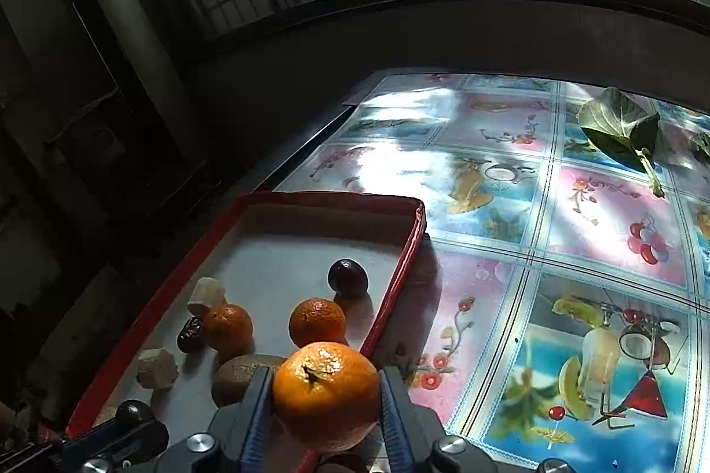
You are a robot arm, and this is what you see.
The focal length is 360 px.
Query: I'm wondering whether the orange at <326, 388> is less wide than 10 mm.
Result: No.
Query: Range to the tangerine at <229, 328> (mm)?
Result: 238 mm.
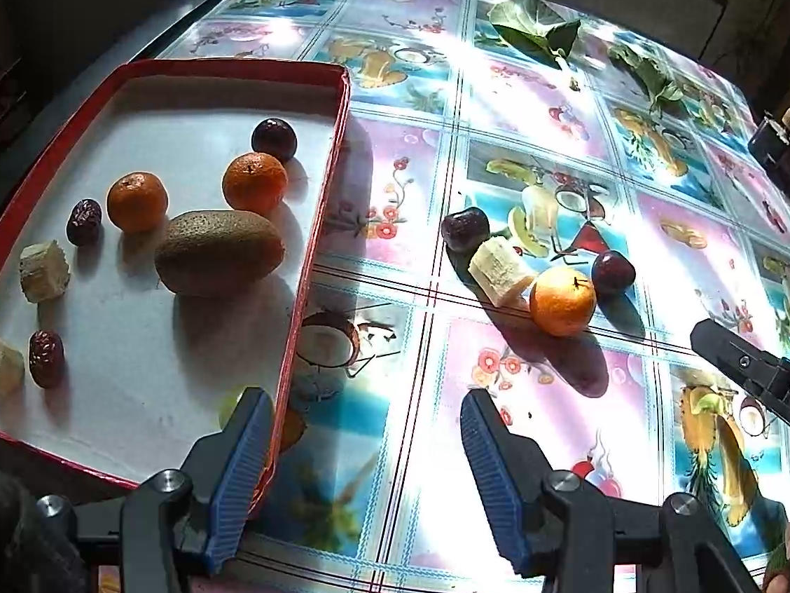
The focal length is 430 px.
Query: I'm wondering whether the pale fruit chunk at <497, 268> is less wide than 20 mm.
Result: No.
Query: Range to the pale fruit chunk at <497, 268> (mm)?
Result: 208 mm.
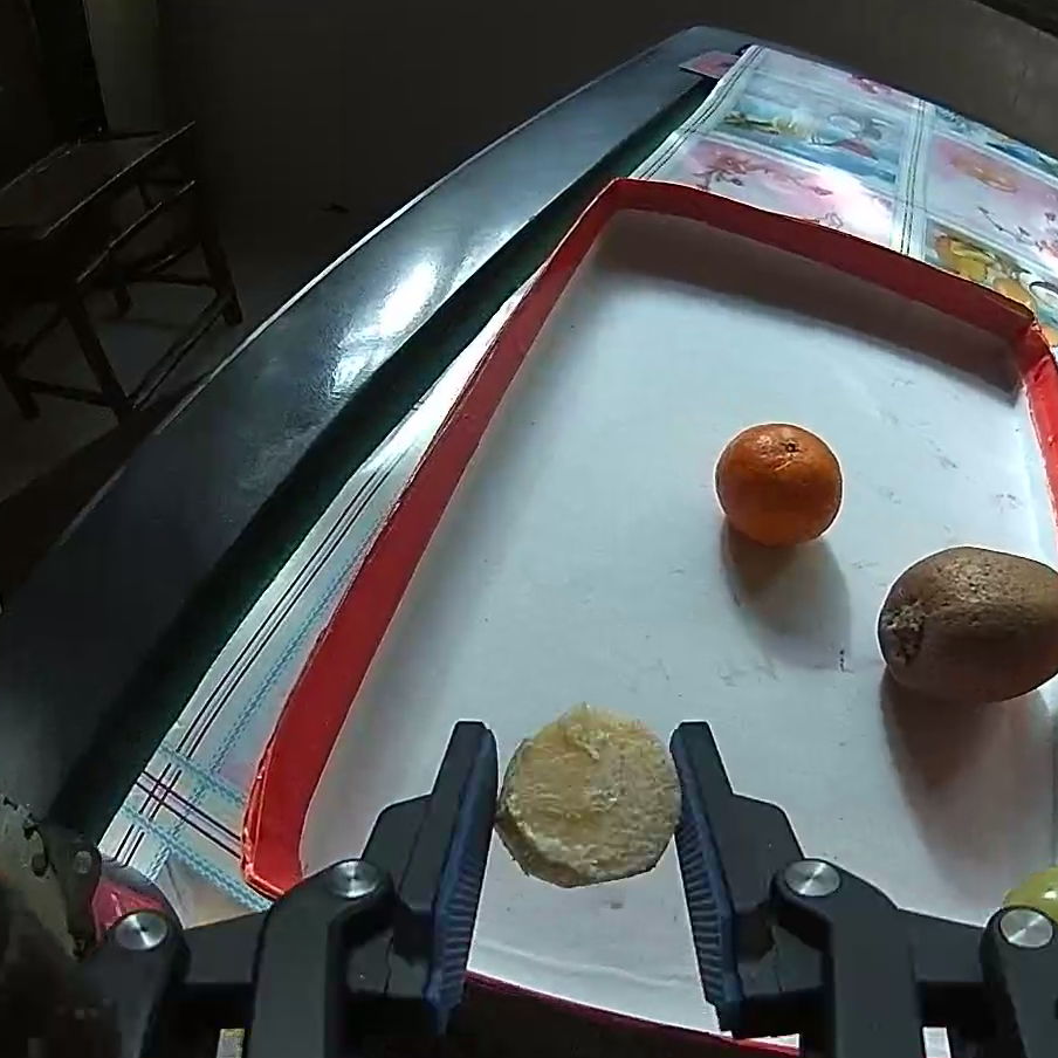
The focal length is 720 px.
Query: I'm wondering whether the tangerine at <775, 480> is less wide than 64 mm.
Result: Yes.
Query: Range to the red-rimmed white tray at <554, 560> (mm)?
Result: 199 mm.
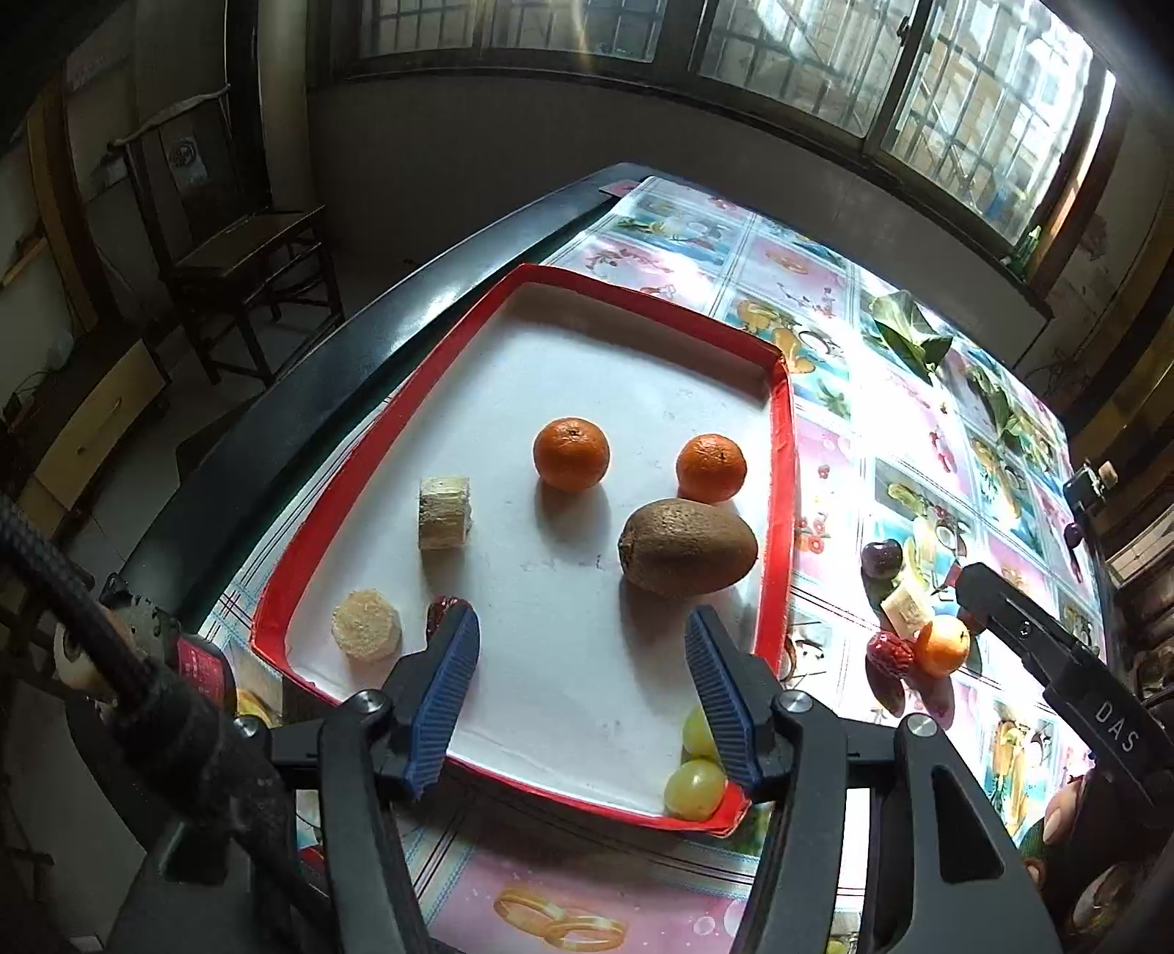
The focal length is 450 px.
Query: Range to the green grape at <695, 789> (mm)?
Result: 139 mm.
